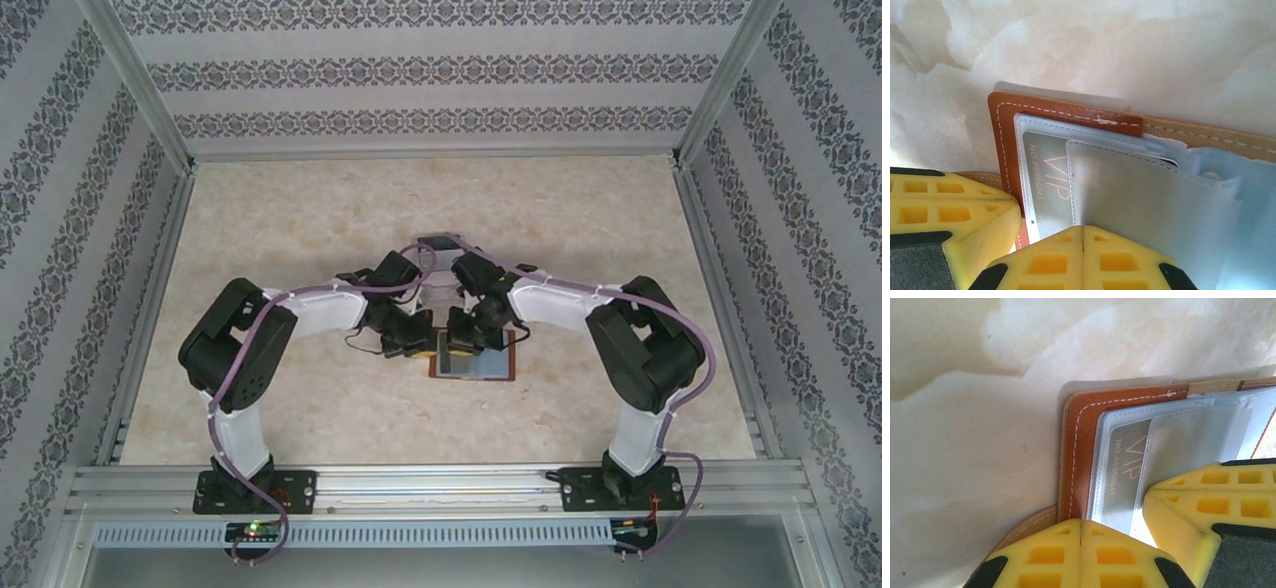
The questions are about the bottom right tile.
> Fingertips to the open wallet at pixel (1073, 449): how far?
1.5 inches
